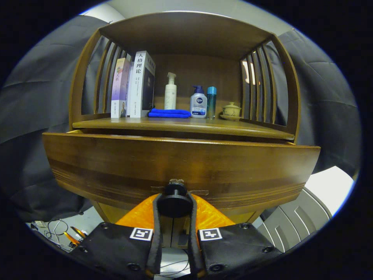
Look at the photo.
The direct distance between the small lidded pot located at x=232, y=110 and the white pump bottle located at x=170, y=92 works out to 10 in.
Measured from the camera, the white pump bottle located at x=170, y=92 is 18 in away.
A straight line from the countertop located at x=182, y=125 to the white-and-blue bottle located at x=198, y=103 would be 10 in long.
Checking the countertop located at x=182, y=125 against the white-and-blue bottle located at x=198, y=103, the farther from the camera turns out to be the white-and-blue bottle.
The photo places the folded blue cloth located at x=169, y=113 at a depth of 16 in.
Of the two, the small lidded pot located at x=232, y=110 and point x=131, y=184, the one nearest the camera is point x=131, y=184.
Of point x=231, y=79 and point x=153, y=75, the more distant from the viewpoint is point x=231, y=79.
